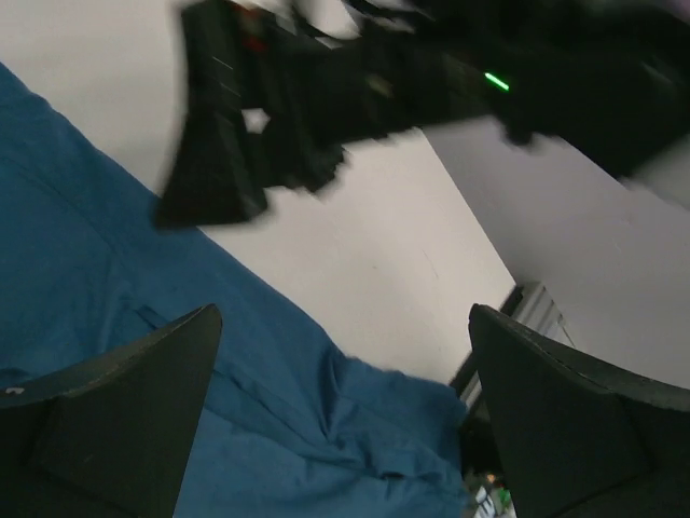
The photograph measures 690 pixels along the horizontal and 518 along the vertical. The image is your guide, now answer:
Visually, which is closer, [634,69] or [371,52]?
[634,69]

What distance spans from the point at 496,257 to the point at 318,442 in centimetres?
40.4

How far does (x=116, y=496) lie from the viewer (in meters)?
0.09

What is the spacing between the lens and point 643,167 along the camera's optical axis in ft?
0.53

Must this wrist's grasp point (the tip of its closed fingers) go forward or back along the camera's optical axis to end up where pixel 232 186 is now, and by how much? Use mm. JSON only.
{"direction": "forward", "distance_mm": 52}

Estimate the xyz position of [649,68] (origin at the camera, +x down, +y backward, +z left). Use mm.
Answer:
(-68, -138, -105)

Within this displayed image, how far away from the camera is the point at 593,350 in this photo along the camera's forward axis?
70.3cm

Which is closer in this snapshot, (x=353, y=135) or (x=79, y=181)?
(x=353, y=135)

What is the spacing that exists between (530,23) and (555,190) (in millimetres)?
485

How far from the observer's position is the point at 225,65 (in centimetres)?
17.9

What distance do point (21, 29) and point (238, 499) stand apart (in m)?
0.45

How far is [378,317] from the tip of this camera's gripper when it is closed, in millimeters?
360

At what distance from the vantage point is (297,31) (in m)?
0.20

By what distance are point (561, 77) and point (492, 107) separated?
0.109 ft

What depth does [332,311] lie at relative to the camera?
47.0 centimetres

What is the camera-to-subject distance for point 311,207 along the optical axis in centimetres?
48.3

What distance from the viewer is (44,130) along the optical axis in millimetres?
354

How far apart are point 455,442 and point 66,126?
0.53 meters

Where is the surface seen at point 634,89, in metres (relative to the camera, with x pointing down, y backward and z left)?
(-0.063, -0.144, -0.104)

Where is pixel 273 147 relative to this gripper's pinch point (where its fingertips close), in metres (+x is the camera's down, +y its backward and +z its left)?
(-0.080, -0.067, 0.031)

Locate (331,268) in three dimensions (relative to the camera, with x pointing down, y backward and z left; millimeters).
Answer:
(-2, -481, 7)

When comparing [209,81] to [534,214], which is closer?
[209,81]

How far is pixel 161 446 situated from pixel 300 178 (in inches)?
6.02

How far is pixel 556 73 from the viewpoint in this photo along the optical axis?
0.16 metres

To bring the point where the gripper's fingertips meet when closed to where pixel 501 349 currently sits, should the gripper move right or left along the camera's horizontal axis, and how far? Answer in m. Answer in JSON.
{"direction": "right", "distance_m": 0.048}

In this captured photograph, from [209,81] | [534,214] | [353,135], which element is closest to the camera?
[209,81]

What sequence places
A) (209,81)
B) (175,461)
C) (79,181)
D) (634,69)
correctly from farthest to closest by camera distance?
(79,181) → (209,81) → (634,69) → (175,461)
